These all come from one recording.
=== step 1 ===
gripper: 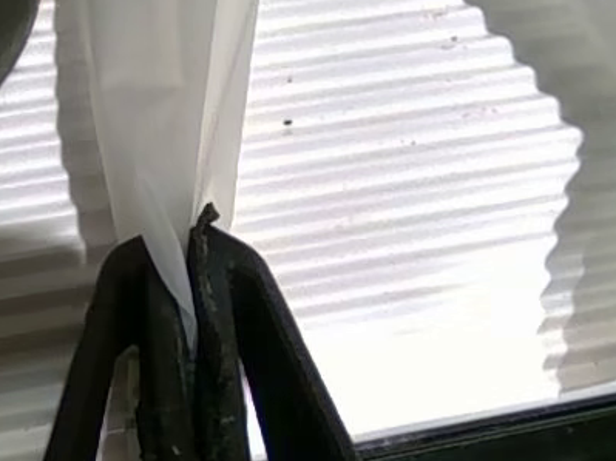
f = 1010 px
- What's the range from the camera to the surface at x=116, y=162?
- Estimated at 4.9 inches.
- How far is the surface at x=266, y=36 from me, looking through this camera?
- The camera is 5.7 inches from the surface at x=266, y=36.
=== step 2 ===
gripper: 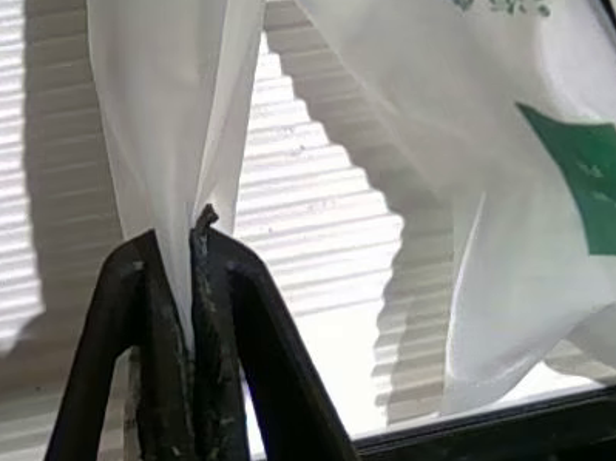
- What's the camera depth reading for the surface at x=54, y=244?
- Close to 6.6 inches.
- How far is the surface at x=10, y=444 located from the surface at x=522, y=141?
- ~3.7 inches
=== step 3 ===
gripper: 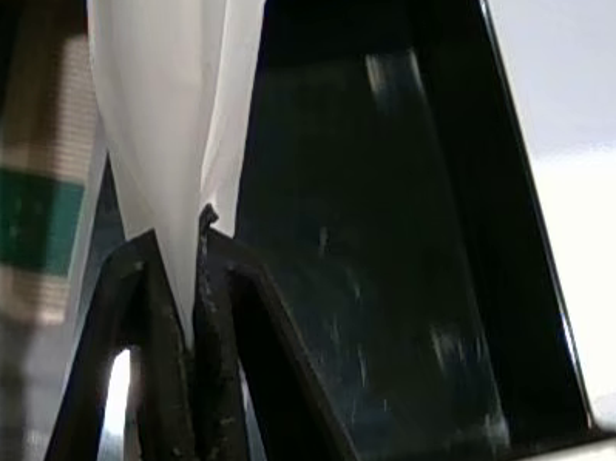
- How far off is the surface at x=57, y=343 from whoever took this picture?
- Roughly 10.6 inches.
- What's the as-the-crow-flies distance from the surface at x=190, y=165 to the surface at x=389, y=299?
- Estimated: 7.4 inches.
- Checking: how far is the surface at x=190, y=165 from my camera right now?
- Depth: 4.8 inches.
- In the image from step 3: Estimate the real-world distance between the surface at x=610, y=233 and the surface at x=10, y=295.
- About 12.8 inches.
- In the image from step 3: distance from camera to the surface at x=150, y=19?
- Around 5.0 inches.
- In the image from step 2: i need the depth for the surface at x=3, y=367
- 6.3 inches from the camera.
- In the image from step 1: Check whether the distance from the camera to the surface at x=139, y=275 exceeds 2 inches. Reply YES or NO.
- YES.
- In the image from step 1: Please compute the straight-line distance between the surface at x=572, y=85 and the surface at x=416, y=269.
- About 1.5 inches apart.
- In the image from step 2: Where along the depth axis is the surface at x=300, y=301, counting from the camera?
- Maybe 7.0 inches.
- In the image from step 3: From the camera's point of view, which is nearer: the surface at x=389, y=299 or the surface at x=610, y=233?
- That would be the surface at x=389, y=299.
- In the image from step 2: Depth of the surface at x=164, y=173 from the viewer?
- About 4.8 inches.
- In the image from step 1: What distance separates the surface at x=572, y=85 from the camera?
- That's 6.1 inches.
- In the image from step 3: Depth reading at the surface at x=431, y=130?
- 12.5 inches, roughly.
